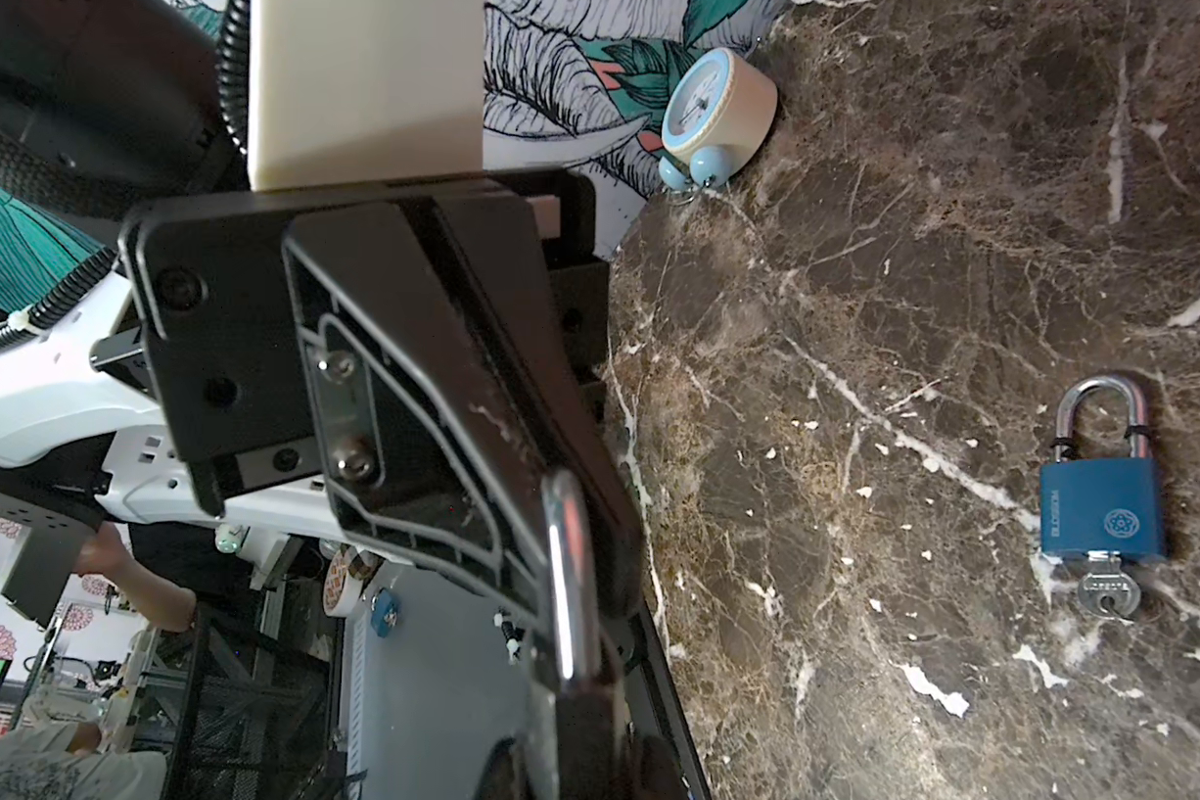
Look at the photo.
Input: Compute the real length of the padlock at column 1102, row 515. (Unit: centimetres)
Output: 7.2cm
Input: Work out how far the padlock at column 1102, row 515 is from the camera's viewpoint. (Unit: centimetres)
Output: 24.9cm
